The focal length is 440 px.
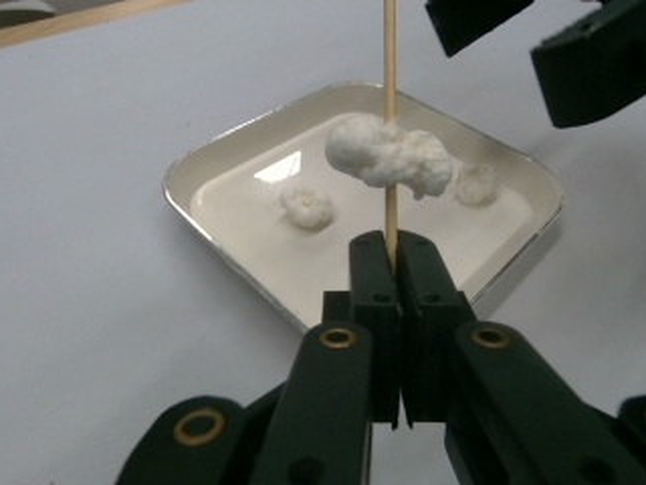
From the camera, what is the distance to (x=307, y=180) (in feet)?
0.759

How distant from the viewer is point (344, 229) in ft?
0.680

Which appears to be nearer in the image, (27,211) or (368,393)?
(368,393)

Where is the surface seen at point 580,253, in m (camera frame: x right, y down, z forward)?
(0.122, 0.005, 0.201)

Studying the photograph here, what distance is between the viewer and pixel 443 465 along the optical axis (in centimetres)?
13.9

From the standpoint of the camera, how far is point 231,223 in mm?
210

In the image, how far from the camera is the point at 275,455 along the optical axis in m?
0.050

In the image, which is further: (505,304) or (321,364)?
(505,304)

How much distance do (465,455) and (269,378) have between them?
0.102 meters

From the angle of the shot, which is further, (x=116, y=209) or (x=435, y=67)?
(x=435, y=67)

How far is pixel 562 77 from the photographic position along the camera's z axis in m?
0.097

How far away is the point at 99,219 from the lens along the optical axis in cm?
21.5

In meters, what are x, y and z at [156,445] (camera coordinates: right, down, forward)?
(-0.021, 0.025, 0.055)

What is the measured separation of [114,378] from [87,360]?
14 mm

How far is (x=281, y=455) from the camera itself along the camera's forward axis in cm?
5.0

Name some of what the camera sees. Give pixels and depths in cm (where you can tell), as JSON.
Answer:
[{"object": "thin wooden skewer", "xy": [390, 61]}, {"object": "white tray", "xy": [249, 217], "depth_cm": 21.3}]

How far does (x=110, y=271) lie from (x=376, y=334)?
0.502 ft

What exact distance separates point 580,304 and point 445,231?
2.59 inches
